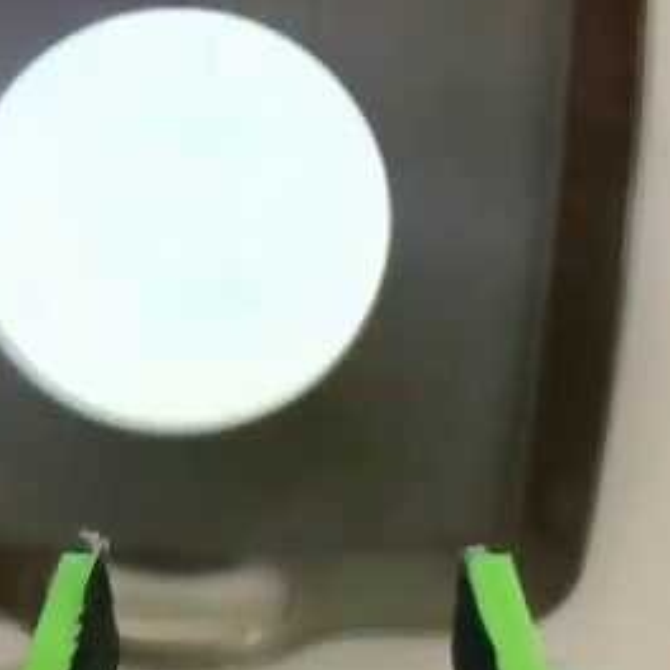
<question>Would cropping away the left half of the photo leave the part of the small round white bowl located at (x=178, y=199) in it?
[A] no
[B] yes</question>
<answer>A</answer>
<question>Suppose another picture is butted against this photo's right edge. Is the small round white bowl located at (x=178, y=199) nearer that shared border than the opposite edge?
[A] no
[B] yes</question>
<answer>A</answer>
